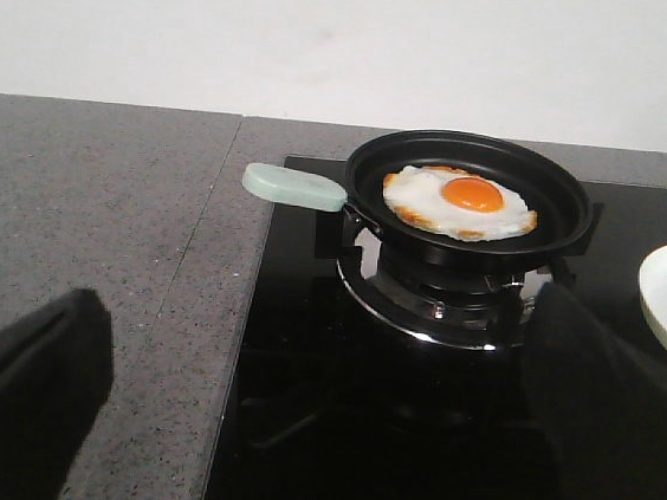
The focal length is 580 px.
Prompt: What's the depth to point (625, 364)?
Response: Around 3.1 inches

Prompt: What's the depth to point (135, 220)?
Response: Around 19.3 inches

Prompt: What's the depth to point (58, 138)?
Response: Around 23.4 inches

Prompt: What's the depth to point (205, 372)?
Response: Around 14.4 inches

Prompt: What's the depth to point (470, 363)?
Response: Around 15.0 inches

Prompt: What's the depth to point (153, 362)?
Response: Around 14.5 inches

